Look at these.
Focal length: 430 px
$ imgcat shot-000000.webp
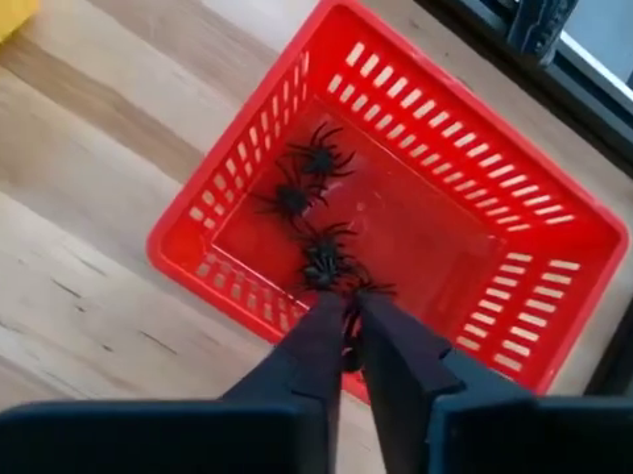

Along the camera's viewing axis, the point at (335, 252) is 201mm out.
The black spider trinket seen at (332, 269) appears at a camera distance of 200mm.
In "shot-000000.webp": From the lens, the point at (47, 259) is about 178mm away.
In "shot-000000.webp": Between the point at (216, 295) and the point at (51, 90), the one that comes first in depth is the point at (216, 295).
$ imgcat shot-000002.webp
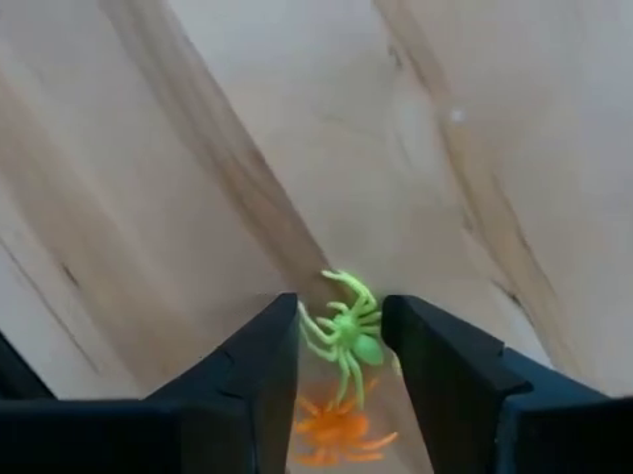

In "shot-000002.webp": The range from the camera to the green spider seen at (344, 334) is 99mm.
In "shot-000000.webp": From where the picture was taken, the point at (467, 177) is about 196mm away.
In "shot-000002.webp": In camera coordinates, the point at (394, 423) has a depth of 108mm.
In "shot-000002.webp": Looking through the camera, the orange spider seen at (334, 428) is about 109mm away.
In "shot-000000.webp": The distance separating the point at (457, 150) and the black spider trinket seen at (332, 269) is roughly 76mm.
